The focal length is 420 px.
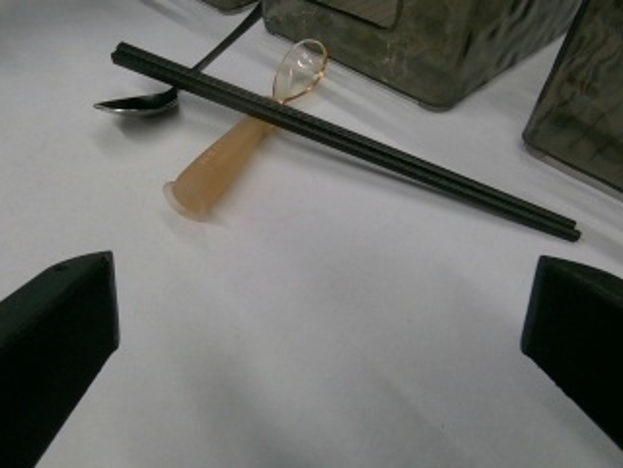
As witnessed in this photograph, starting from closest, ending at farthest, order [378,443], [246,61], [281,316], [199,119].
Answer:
[378,443], [281,316], [199,119], [246,61]

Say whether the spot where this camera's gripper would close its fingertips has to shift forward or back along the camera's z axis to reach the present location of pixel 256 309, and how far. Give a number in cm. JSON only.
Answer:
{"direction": "forward", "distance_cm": 3.7}

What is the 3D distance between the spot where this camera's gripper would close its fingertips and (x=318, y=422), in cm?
4.9

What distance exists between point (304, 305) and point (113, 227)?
0.301ft

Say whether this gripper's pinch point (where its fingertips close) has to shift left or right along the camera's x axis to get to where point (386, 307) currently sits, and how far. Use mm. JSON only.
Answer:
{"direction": "right", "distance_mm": 27}

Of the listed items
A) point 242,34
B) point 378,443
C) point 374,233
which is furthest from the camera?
point 242,34

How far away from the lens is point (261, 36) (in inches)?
11.15

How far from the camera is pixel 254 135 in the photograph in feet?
0.66

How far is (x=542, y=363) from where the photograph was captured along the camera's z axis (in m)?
0.09

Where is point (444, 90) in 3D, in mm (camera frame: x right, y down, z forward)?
(65, -70, 213)

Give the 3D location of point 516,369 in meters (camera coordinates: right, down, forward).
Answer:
(0.063, 0.042, 0.135)

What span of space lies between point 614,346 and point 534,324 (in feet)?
0.06

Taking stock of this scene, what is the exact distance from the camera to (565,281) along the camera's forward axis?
8.3cm

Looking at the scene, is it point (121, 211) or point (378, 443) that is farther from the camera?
point (121, 211)

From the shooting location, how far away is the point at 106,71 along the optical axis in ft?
0.87

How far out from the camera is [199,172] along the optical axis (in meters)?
0.18

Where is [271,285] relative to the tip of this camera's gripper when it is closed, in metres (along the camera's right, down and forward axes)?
(-0.014, 0.011, 0.044)

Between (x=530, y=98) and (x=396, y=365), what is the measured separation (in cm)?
16.4

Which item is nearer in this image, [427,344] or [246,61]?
[427,344]

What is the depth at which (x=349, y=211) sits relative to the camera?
17.9 centimetres

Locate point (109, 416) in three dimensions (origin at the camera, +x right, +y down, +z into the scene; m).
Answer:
(-0.063, 0.057, 0.127)

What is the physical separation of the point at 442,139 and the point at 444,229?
0.06 m

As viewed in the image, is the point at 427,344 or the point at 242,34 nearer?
the point at 427,344

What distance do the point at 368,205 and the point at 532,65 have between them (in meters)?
0.14

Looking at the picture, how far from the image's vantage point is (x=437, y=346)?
140 mm

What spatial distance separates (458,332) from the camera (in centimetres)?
14.3
